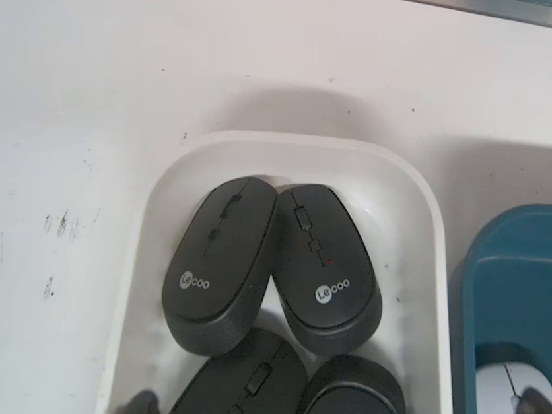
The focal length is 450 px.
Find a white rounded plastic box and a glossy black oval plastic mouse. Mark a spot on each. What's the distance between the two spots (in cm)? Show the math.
White rounded plastic box: pixel (383, 189), depth ~ 27.1 cm
Glossy black oval plastic mouse: pixel (325, 277), depth ~ 25.6 cm
Gap across the image ~ 5.8 cm
Depth gap = 27.1 - 25.6 = 1.5 cm
Straight-line distance = sqrt(gap across the image**2 + depth gap**2) = sqrt(5.8**2 + 1.5**2) = 6.0 cm
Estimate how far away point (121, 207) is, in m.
0.295
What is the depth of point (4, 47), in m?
0.329
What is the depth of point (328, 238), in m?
0.268
